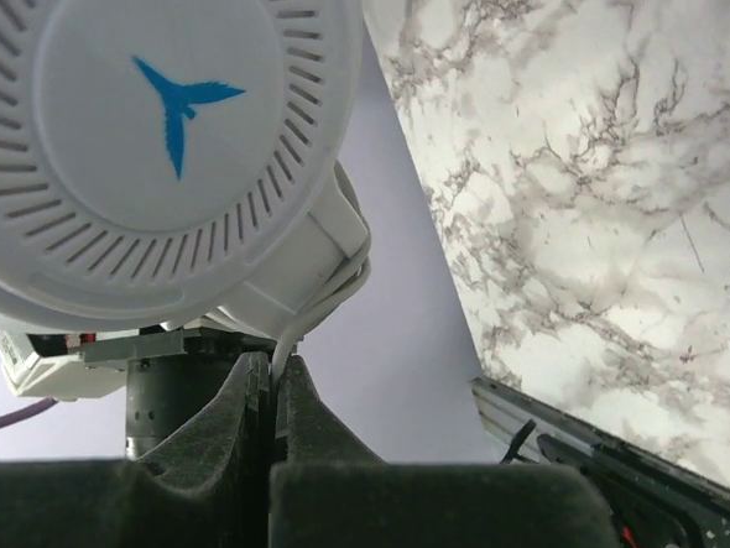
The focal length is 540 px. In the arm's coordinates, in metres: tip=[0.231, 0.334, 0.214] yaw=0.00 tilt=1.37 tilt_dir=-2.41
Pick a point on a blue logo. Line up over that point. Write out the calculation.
Blue logo: at (182, 97)
Where the gripper would land: right of the image
Gap right in the image ~ -0.052 m
Gap up in the image ~ 0.066 m
Image right, in the arm's axes = (cos(yaw), sin(yaw)) = (cos(0.00), sin(0.00)) = (1.000, 0.000)
Image up, in the arm's axes = (-sin(yaw), cos(yaw)) = (0.000, 1.000)
Move = gap right * image right + gap up * image up = -0.052 * (1.000, 0.000) + 0.066 * (0.000, 1.000) = (-0.052, 0.066) m
New position = tip + move = (0.231, 0.334) + (-0.052, 0.066) = (0.179, 0.400) m
Length of the move = sqrt((-0.052)**2 + 0.066**2) = 0.084 m
Lined up before the move (within 0.02 m)? 0.084 >= 0.02, so no
